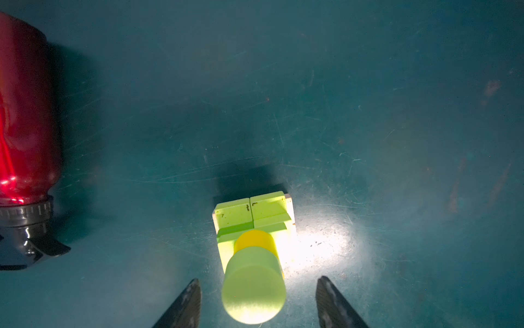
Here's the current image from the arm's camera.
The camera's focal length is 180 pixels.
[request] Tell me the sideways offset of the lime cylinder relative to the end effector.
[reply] Left by 0.2 cm
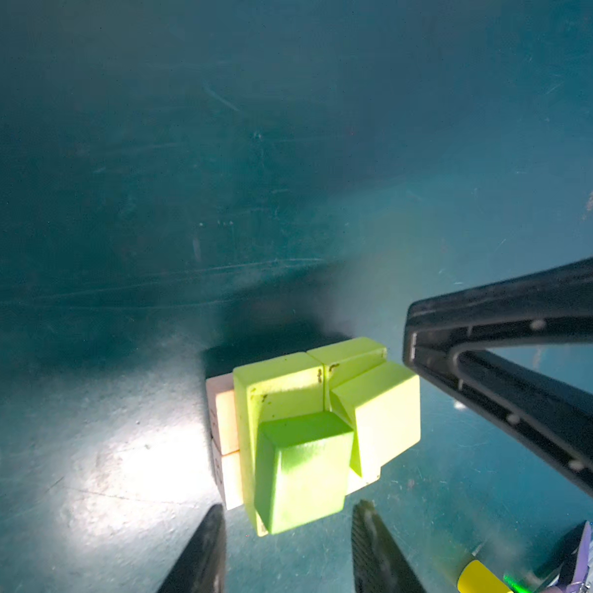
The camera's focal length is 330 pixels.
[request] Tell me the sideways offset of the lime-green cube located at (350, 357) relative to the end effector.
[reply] Right by 2.5 cm
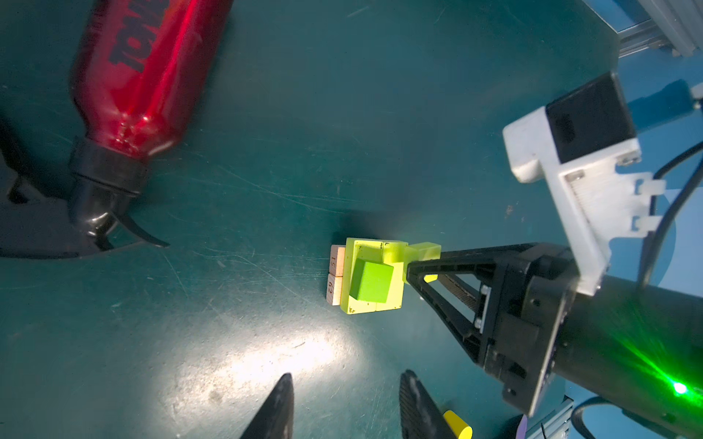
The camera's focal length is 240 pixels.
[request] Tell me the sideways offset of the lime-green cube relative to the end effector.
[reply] Right by 2.3 cm
